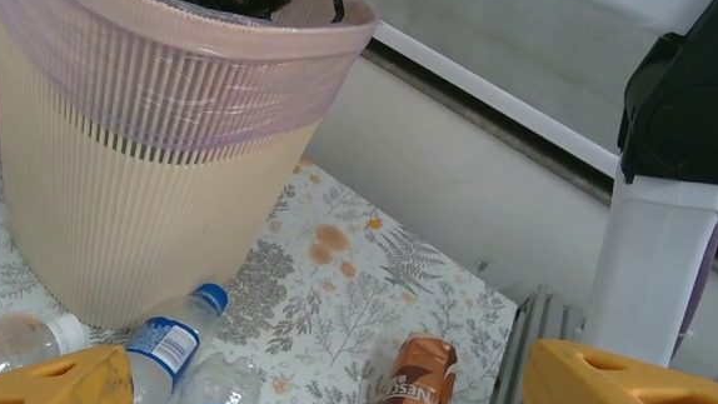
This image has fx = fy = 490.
fingertips to the brown bottle: 37.4 centimetres
